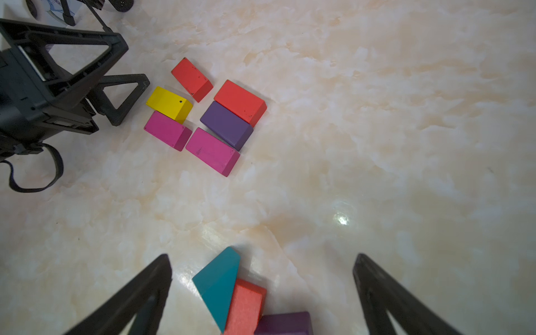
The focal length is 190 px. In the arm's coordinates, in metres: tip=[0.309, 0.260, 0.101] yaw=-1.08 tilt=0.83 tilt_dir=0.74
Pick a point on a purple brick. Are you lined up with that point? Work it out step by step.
Purple brick: pixel (226, 124)
Spot straight below the gripper: (287, 251)
Error right in the picture ≈ -0.062 m
Error up in the picture ≈ 0.123 m
Picture right, in the arm's axes = (cos(yaw), sin(yaw)) = (cos(-1.08), sin(-1.08)) = (0.471, -0.882)
Picture up, in the arm's axes = (-sin(yaw), cos(yaw)) = (0.882, 0.471)
Move = error right · picture right + error up · picture up = -0.062 · (0.471, -0.882) + 0.123 · (0.882, 0.471) = (0.079, 0.113) m
New position = tip + move = (0.309, 0.260) + (0.079, 0.113) = (0.388, 0.373) m
Distance to move = √(0.079² + 0.113²) = 0.138 m
Lined up (within 0.02 m)? 0.138 ≥ 0.02, so no
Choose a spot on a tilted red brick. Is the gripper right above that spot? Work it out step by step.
Tilted red brick: pixel (191, 78)
Spot straight below the gripper: (287, 251)
Error right in the picture ≈ -0.117 m
Error up in the picture ≈ 0.192 m
Picture right, in the arm's axes = (cos(yaw), sin(yaw)) = (cos(-1.08), sin(-1.08)) = (0.471, -0.882)
Picture up, in the arm's axes = (-sin(yaw), cos(yaw)) = (0.882, 0.471)
Move = error right · picture right + error up · picture up = -0.117 · (0.471, -0.882) + 0.192 · (0.882, 0.471) = (0.114, 0.194) m
New position = tip + move = (0.309, 0.260) + (0.114, 0.194) = (0.423, 0.454) m
Distance to move = √(0.114² + 0.194²) = 0.225 m
Lined up (within 0.02 m)? 0.225 ≥ 0.02, so no
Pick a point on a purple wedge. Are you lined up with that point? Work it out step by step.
Purple wedge: pixel (284, 322)
Spot straight below the gripper: (287, 251)
Error right in the picture ≈ -0.002 m
Error up in the picture ≈ -0.048 m
Picture right, in the arm's axes = (cos(yaw), sin(yaw)) = (cos(-1.08), sin(-1.08)) = (0.471, -0.882)
Picture up, in the arm's axes = (-sin(yaw), cos(yaw)) = (0.882, 0.471)
Move = error right · picture right + error up · picture up = -0.002 · (0.471, -0.882) + (-0.048) · (0.882, 0.471) = (-0.043, -0.021) m
New position = tip + move = (0.309, 0.260) + (-0.043, -0.021) = (0.266, 0.239) m
Distance to move = √((-0.043)² + (-0.021)²) = 0.048 m
Lined up (within 0.02 m)? 0.048 ≥ 0.02, so no
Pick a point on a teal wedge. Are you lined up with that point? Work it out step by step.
Teal wedge: pixel (217, 284)
Spot straight below the gripper: (287, 251)
Error right in the picture ≈ -0.054 m
Error up in the picture ≈ -0.023 m
Picture right, in the arm's axes = (cos(yaw), sin(yaw)) = (cos(-1.08), sin(-1.08)) = (0.471, -0.882)
Picture up, in the arm's axes = (-sin(yaw), cos(yaw)) = (0.882, 0.471)
Move = error right · picture right + error up · picture up = -0.054 · (0.471, -0.882) + (-0.023) · (0.882, 0.471) = (-0.046, 0.037) m
New position = tip + move = (0.309, 0.260) + (-0.046, 0.037) = (0.263, 0.297) m
Distance to move = √((-0.046)² + 0.037²) = 0.059 m
Lined up (within 0.02 m)? 0.059 ≥ 0.02, so no
